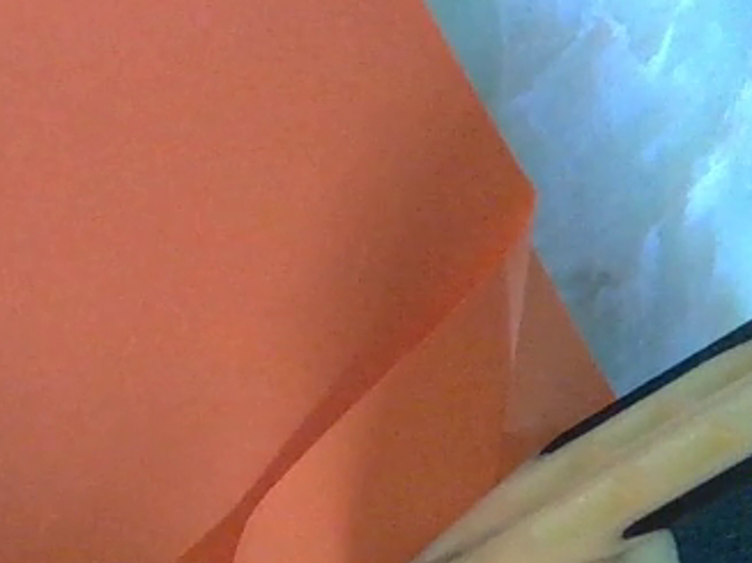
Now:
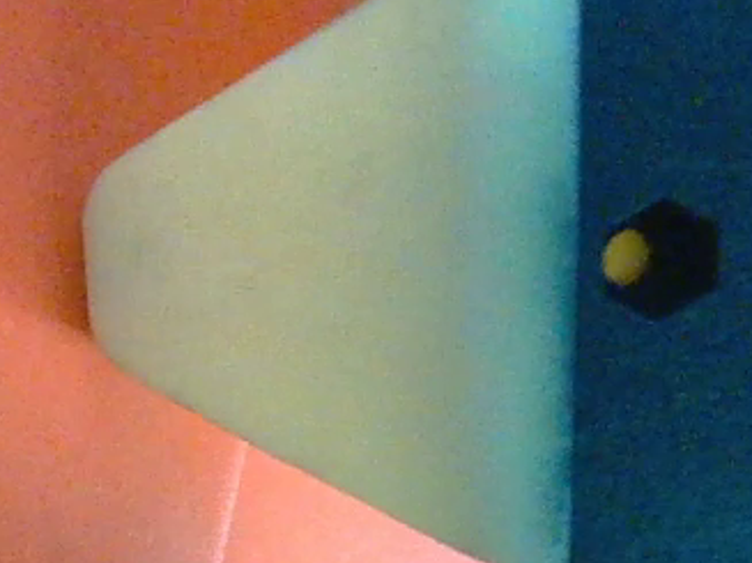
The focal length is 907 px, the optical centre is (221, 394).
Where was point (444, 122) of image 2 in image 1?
out of view
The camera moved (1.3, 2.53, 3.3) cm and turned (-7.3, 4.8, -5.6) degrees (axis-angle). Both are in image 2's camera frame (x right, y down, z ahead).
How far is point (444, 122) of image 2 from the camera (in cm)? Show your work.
Same point in image 1: out of view, so can't triangulate
Estimated depth: about 4.7 cm
